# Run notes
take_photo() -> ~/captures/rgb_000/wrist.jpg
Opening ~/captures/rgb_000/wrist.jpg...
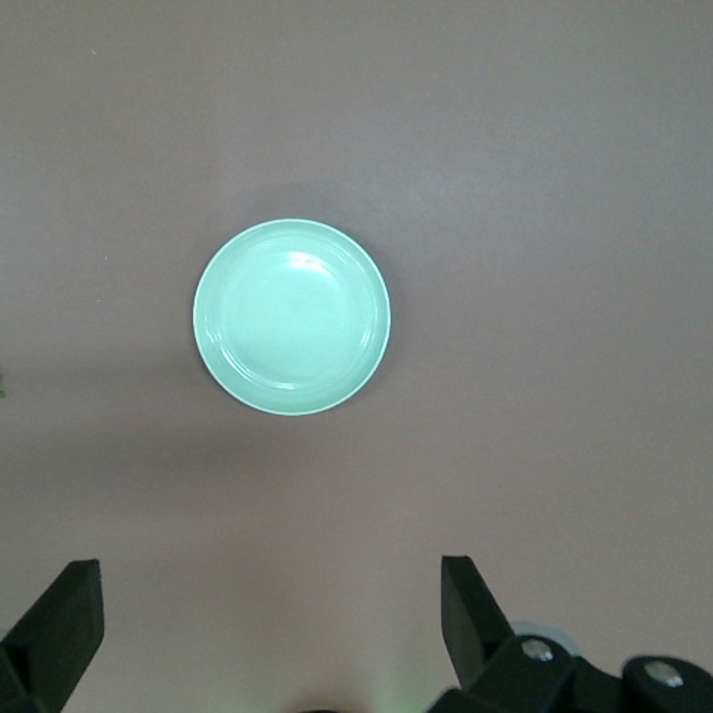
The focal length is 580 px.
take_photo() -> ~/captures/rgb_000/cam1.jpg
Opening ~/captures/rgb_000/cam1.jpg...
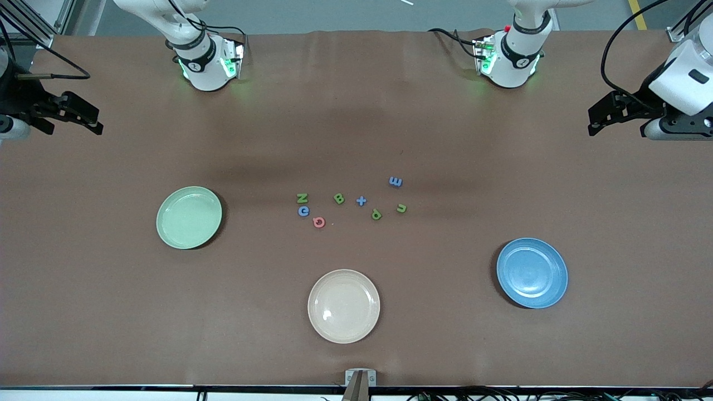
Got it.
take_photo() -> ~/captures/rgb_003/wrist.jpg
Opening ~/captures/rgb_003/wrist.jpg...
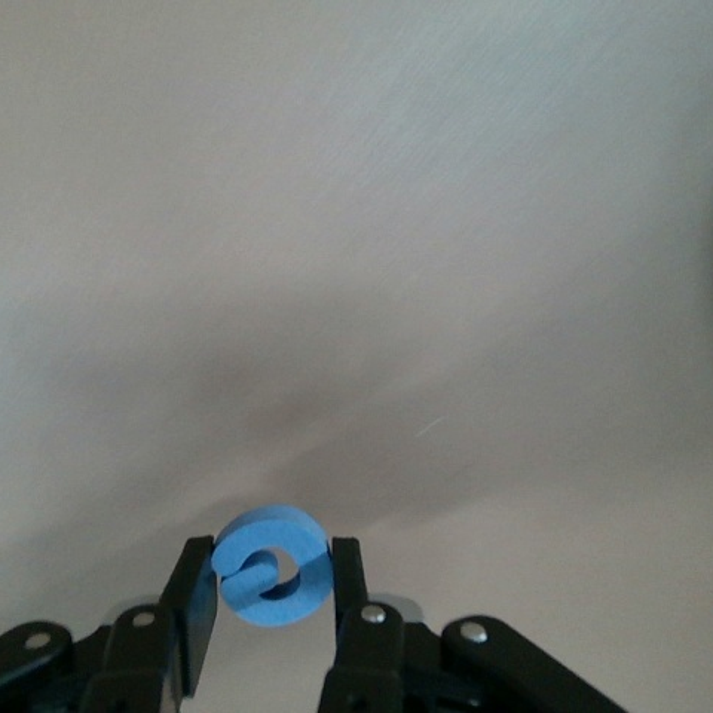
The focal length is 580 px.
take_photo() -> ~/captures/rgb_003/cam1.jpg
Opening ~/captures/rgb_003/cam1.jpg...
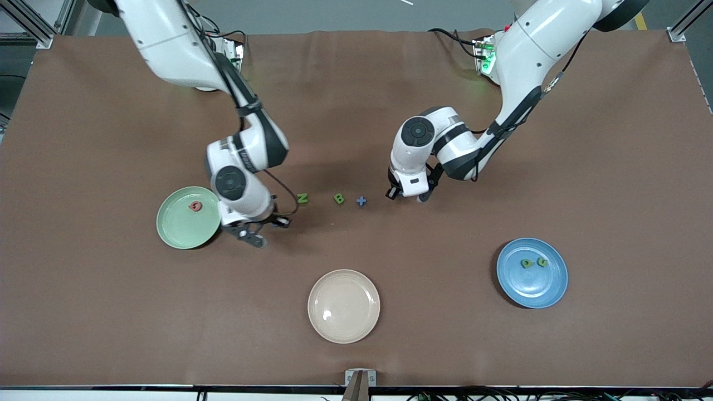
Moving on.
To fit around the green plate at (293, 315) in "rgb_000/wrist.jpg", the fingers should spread 200 millimeters.
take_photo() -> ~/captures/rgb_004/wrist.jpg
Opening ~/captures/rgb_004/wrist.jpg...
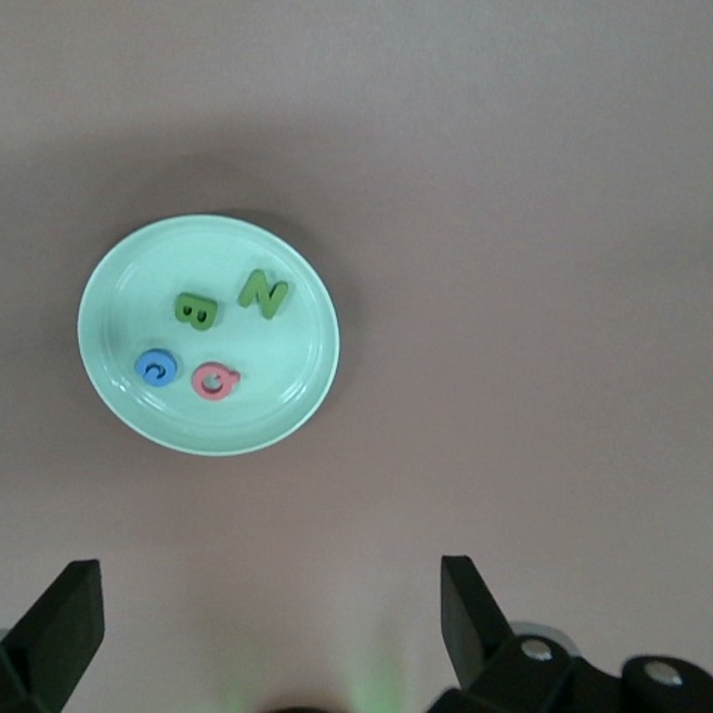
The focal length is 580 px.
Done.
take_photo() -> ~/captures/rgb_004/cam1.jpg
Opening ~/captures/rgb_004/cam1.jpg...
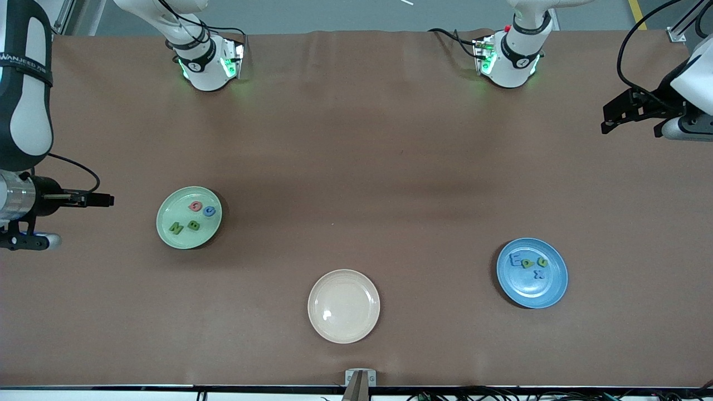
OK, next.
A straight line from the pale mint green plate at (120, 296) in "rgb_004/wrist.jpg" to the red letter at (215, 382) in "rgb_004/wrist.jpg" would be 101 millimeters long.
